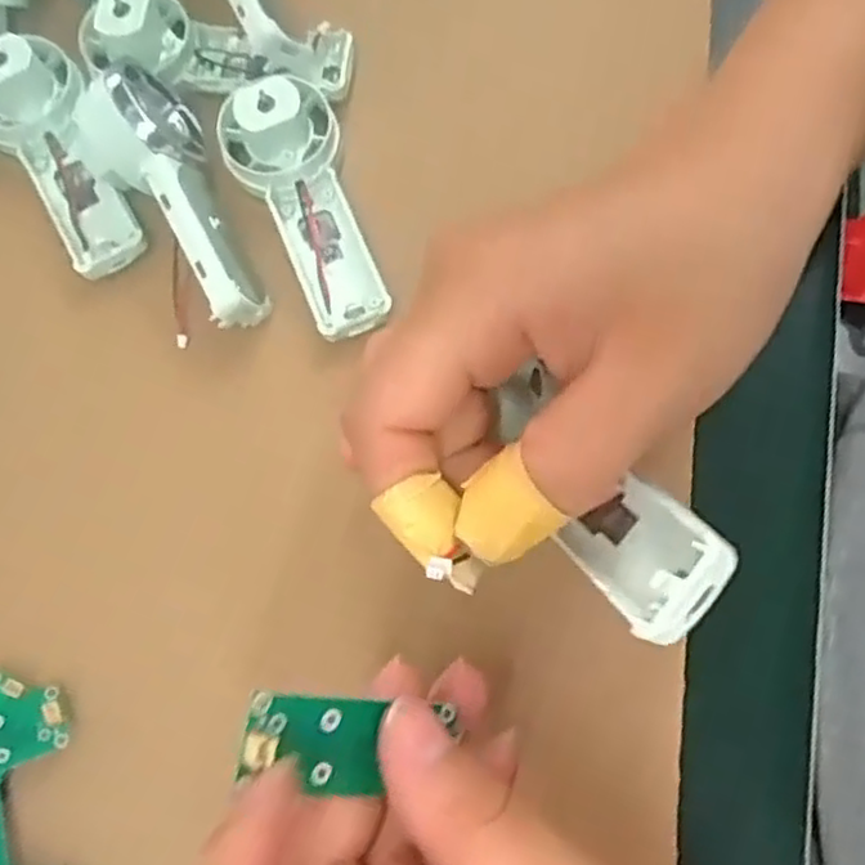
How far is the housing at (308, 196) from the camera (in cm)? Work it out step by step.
Edges: (260, 78), (345, 339)
Real size: about 8.9 cm
Size in the image = sqrt((345 - 260)^2 + (339 - 78)^2) = 274 px
Focal length: about 850 px
Distance from the camera = focal length * real size / size in the image = 850 * 8.9 / 274 = 27.6 cm
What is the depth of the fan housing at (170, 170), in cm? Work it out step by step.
Edges: (88, 83), (270, 306)
Real size: about 9.2 cm
Size in the image = sqrt((270 - 88)^2 + (306 - 83)^2) = 288 px
Distance from the camera = focal length * real size / size in the image = 850 * 9.2 / 288 = 27.2 cm
